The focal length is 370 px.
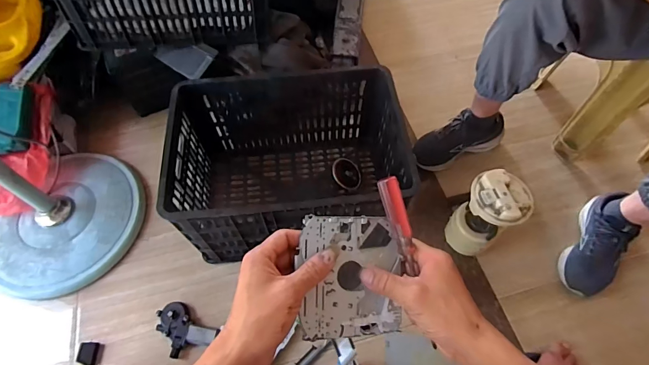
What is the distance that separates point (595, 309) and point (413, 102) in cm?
70.4

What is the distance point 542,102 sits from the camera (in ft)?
3.831

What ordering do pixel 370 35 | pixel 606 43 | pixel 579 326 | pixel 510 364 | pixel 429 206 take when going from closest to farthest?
pixel 510 364 < pixel 606 43 < pixel 579 326 < pixel 429 206 < pixel 370 35

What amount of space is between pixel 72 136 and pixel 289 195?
2.149 ft

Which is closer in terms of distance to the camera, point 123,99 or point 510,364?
point 510,364

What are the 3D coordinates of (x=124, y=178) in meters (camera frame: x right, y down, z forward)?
(-0.533, -0.011, 0.982)

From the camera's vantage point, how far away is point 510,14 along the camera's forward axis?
24.75 inches

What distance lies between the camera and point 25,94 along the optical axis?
3.055ft

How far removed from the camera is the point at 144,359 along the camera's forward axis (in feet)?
2.540

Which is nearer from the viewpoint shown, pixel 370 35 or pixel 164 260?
pixel 164 260

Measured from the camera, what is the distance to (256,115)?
95.4 cm

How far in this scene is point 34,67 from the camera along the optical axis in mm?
880

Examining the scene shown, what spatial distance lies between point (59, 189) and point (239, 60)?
0.564 meters

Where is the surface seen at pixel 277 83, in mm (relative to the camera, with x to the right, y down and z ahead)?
(-111, -232, 867)

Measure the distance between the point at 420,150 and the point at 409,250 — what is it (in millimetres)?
636

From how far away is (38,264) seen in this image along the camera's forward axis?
0.848m

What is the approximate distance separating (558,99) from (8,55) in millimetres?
1523

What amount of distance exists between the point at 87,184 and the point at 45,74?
0.294m

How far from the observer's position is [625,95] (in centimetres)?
85.1

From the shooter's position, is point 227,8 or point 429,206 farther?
point 429,206

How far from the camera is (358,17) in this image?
1170mm

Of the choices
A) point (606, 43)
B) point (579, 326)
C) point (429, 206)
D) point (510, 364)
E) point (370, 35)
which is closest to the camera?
point (510, 364)

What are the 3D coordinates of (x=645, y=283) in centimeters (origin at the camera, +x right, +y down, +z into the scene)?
(73.7, 23.2, 84.8)
